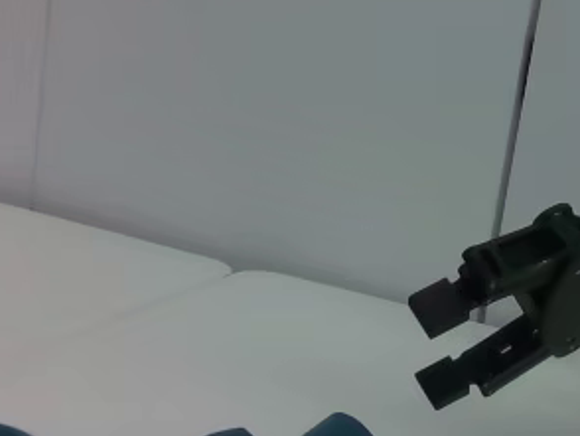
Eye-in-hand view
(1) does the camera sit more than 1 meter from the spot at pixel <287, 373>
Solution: No
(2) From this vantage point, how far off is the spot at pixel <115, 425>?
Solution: 0.601 meters
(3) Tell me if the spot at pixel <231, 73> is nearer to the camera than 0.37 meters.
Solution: No
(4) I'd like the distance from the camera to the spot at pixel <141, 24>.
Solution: 0.943 meters
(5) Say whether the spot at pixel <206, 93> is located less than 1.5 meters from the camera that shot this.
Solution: Yes
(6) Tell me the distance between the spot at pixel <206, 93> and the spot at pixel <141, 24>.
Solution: 0.076 meters
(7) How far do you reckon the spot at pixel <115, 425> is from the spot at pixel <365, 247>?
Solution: 0.339 meters
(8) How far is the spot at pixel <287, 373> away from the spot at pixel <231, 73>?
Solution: 0.298 meters
